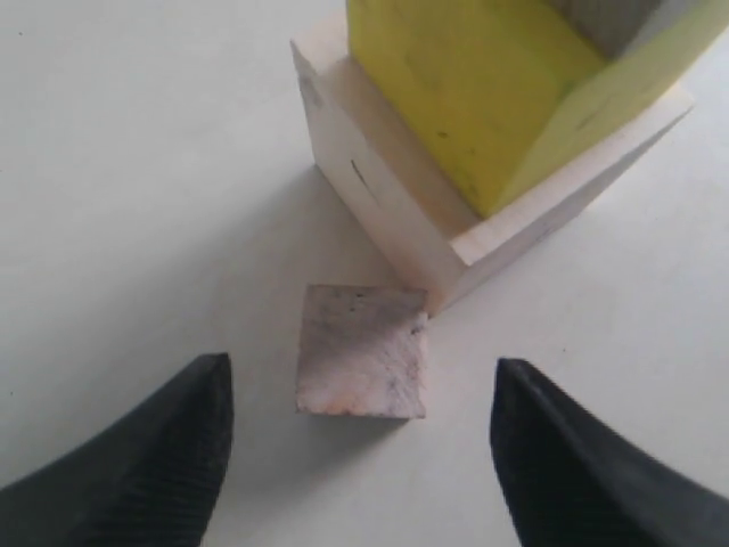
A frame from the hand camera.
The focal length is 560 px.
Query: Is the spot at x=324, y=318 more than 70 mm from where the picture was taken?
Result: Yep
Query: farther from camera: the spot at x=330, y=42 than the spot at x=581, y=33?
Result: Yep
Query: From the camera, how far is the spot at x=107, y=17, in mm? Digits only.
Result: 252
